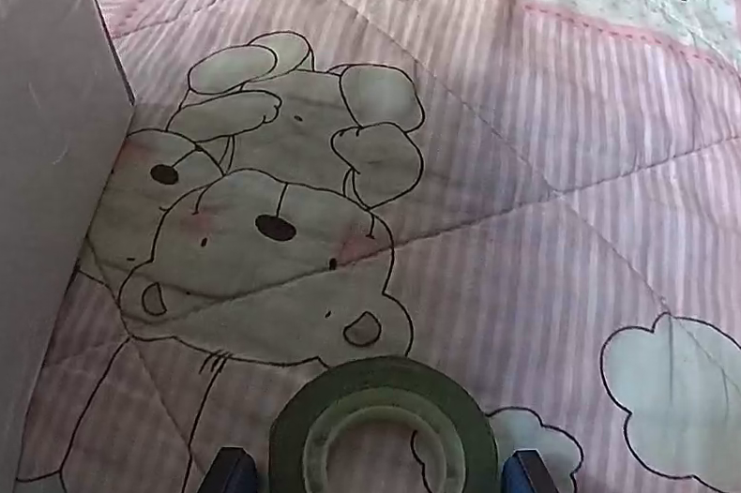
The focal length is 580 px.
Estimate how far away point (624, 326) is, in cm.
14.0
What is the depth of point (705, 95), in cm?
17.9
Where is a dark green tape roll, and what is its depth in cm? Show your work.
Location: (370, 390)
Edge pixels: (268, 483), (496, 452)
Size in the image = √((496 - 268)² + (483 - 452)²) = 230 px
Physical size ≈ 4.9 cm
Depth = focal length · physical size / size in the image = 580 · 4.9 / 230 = 12.4 cm
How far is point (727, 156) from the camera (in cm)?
16.6
